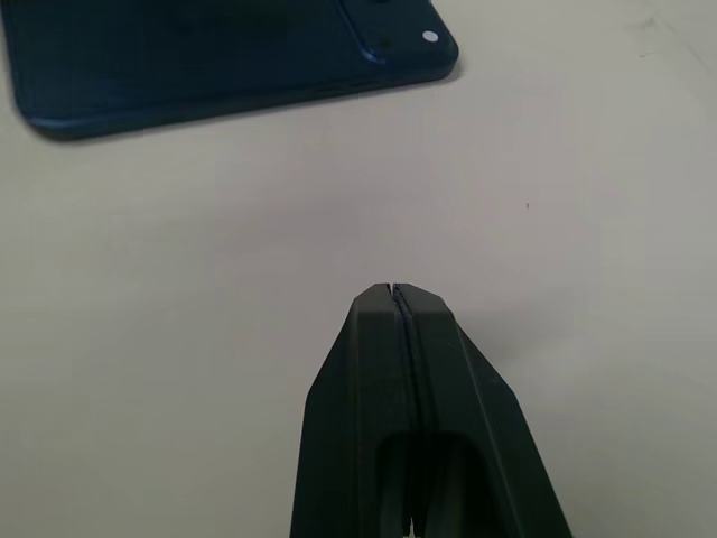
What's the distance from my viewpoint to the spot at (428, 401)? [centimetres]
6 centimetres

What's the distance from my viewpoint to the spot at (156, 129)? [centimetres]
15 centimetres

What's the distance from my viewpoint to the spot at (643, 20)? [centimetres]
22 centimetres

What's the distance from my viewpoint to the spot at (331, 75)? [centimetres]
16 centimetres

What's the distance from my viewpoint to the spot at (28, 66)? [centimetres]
14 centimetres

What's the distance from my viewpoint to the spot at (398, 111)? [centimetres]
17 centimetres

